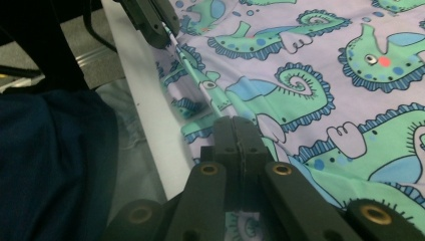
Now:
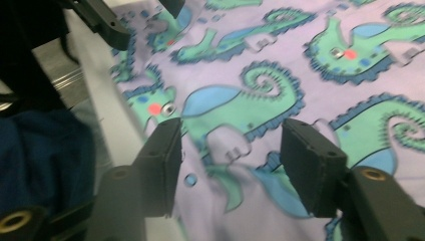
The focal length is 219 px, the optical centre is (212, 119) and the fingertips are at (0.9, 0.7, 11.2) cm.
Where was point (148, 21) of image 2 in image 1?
[183, 11]
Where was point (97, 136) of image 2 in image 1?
[121, 119]
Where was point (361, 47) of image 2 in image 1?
[395, 56]
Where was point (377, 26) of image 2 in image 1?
[413, 35]
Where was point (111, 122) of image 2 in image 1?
[146, 107]
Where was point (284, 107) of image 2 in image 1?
[315, 107]
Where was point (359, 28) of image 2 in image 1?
[394, 36]
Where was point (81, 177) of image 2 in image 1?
[106, 158]
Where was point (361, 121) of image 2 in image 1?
[388, 127]
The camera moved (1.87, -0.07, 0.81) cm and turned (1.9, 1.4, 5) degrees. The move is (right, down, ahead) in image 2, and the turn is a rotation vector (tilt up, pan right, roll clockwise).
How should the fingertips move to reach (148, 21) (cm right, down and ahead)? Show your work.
In image 1: (183, 11)
Lens distortion: small
Without the rotation = (183, 11) rotated by (-1.9, -1.4, -5) degrees = (169, 23)
Parallax in x = 169 − 148 = 21 px
Pixels from centre = 169 − 212 = -43 px
Depth = (focal length × move right − pixels from centre × move ahead) ÷ parallax = (219 × 1.87 − (-43) × 0.81) ÷ 21 = (409.53 − (-34.83)) ÷ 21 = 444.36 ÷ 21 = 21.2 cm
Right of the camera = (x − centre x) × depth ÷ focal length = (148 − 212) × 21.2 ÷ 219 = -6.2 cm
Down from the camera = (y − centre y) × depth ÷ focal length = (21 − 119) × 21.2 ÷ 219 = -9.5 cm
Offset = (right, down, depth) − fingertips = (-6.2, -9.5, 21.2) − (0.9, 0.7, 11.2) = (-7.1, -10.2, 10.0) cm
Between the fingers? no
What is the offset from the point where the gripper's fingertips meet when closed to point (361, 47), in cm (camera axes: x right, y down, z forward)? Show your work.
In image 1: (395, 56)
Lens distortion: small
Without the rotation = (395, 56) rotated by (-1.9, -1.4, -5) degrees = (379, 50)
Parallax in x = 379 − 361 = 18 px
Pixels from centre = 379 − 212 = 167 px
Depth = (focal length × move right − pixels from centre × move ahead) ÷ parallax = (219 × 1.87 − 167 × 0.81) ÷ 18 = (409.53 − 135.27) ÷ 18 = 274.26 ÷ 18 = 15.2 cm
Right of the camera ≈ 10.5 cm
Down from the camera ≈ -5.1 cm
Offset = (right, down, depth) − fingertips = (10.5, -5.1, 15.2) − (0.9, 0.7, 11.2) = (9.6, -5.8, 4.0) cm
Between the fingers? no
